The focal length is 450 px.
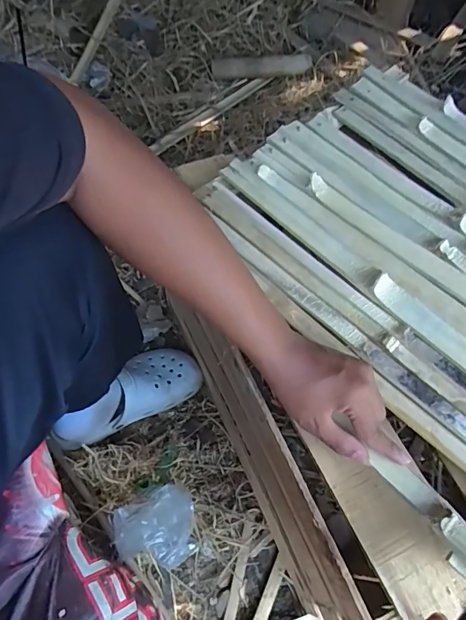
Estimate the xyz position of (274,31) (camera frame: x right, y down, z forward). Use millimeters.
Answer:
(102, -672, 1163)

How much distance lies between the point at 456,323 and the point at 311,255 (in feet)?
0.57

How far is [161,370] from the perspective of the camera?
78.4 centimetres

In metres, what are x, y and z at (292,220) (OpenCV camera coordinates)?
(0.072, -0.106, 0.551)

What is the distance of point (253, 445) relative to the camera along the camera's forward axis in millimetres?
764

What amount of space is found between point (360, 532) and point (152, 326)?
0.50 metres

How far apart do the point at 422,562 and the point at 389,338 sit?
21.5 cm

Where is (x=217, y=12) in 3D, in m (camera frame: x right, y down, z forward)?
(-0.038, -0.716, 1.163)

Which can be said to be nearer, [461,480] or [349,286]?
[461,480]

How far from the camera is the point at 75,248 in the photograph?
331 mm

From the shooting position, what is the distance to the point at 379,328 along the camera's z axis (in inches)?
18.92

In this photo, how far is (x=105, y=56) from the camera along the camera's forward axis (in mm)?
1109

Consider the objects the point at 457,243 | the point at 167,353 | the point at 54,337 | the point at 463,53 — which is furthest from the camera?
the point at 463,53

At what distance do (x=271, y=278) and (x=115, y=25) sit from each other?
0.96 meters

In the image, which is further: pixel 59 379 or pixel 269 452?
pixel 269 452

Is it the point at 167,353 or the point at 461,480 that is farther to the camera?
the point at 167,353

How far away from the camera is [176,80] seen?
1093 millimetres

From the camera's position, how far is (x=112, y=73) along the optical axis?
1109 mm

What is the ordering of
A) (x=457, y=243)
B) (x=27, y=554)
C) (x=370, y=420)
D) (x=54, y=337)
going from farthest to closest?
(x=457, y=243) > (x=27, y=554) > (x=370, y=420) > (x=54, y=337)

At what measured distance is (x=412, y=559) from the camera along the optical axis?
1.308 feet

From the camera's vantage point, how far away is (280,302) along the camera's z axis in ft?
1.64

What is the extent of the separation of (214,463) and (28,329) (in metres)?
0.53

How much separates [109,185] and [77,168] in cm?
2.4
